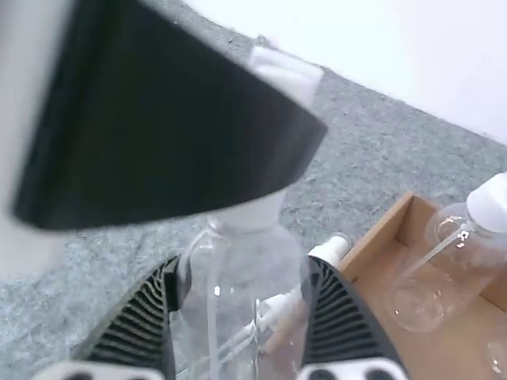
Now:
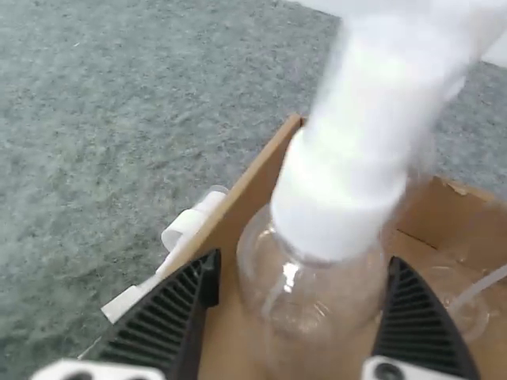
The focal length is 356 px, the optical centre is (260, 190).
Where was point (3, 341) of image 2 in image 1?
hidden
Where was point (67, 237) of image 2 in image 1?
hidden
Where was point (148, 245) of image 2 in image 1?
hidden
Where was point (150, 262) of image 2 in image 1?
hidden
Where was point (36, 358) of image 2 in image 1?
hidden
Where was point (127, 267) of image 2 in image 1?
hidden
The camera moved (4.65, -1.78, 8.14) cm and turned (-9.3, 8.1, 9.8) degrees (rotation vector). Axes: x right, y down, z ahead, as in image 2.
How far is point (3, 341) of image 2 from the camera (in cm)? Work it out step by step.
Match in image 1: hidden, so can't triangulate
Estimated depth ≈ 16.8 cm
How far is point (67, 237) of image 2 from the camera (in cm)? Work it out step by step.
Match in image 1: hidden, so can't triangulate
Estimated depth ≈ 19.7 cm
